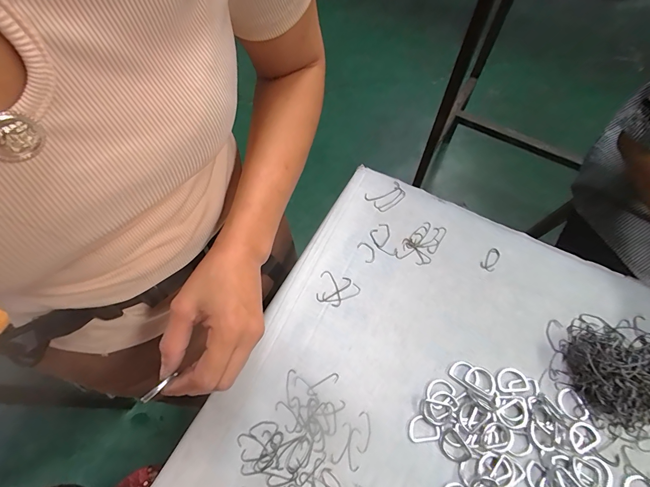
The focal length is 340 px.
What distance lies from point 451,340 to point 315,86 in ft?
1.060

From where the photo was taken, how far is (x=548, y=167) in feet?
3.487

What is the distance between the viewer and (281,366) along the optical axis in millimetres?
406

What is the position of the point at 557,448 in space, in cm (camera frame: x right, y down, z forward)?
(24.4, 21.6, 35.2)

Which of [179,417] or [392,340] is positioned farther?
[179,417]

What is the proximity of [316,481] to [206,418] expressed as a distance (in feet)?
0.458

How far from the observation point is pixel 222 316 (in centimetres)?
24.2

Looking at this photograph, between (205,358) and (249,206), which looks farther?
(249,206)

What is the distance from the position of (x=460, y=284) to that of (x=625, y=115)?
1.079 feet

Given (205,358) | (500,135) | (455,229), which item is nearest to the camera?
(205,358)

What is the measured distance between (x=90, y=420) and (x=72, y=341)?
3.581 feet

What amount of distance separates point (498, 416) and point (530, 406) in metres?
0.038

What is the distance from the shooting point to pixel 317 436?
0.374 meters

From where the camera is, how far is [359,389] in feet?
1.284

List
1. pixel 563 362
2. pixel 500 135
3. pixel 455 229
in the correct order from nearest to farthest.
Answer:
pixel 563 362, pixel 455 229, pixel 500 135

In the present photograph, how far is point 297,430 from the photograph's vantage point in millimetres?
377

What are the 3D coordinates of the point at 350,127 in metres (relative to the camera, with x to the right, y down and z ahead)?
(0.135, -0.619, 1.783)

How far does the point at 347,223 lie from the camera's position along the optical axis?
476mm

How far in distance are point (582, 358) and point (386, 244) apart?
0.252 meters

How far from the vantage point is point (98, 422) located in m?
1.119

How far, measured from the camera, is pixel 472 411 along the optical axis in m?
0.371

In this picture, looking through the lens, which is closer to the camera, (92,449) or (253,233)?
(253,233)

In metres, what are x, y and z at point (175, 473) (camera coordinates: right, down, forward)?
(-0.162, 0.249, 0.362)
